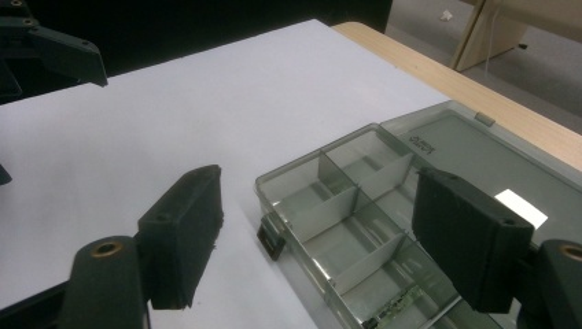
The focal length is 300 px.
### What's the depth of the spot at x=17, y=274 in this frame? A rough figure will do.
9 in.

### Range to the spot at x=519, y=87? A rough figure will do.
61 in.

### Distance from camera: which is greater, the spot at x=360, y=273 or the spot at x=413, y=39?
The spot at x=413, y=39.

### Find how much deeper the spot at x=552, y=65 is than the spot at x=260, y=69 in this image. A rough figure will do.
50 in.

